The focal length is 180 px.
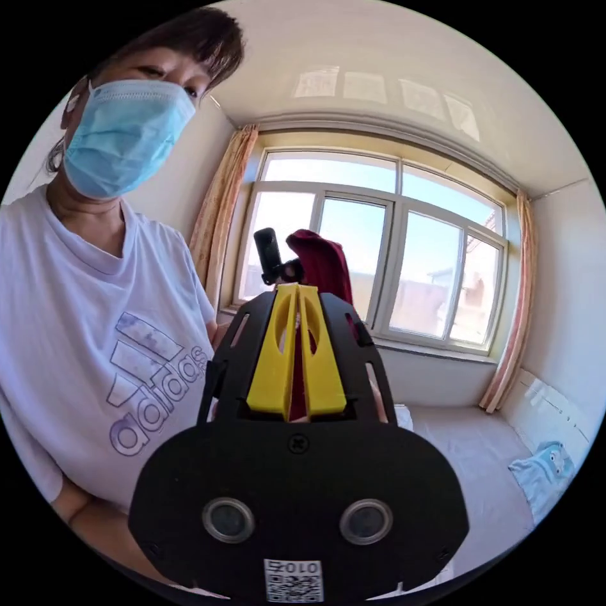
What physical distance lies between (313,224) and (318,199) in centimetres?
30.4

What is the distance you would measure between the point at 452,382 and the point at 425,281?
1.125m

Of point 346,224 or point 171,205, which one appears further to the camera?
point 346,224

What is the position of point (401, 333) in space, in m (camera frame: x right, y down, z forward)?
(1.019, 0.310, 1.670)

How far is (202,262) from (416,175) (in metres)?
2.530

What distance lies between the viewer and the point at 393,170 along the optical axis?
5.163 feet

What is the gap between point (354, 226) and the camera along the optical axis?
172.6cm

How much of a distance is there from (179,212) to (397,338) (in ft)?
8.210

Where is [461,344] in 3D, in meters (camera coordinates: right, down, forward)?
(1.850, 0.467, 1.570)

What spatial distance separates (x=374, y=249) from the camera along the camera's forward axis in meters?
1.704

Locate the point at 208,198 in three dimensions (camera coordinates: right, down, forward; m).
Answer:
(-0.934, -1.052, 1.471)

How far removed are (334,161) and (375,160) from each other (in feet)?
1.569

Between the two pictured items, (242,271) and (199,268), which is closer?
(199,268)

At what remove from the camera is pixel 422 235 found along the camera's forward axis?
1.576 metres

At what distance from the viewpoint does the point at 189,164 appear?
122.3 cm

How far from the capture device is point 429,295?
63.95 inches

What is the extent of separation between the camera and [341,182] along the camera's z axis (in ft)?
5.619

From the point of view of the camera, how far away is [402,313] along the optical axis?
170.2 centimetres

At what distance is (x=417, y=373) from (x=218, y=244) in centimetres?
230.9

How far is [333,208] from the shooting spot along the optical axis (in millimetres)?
1753
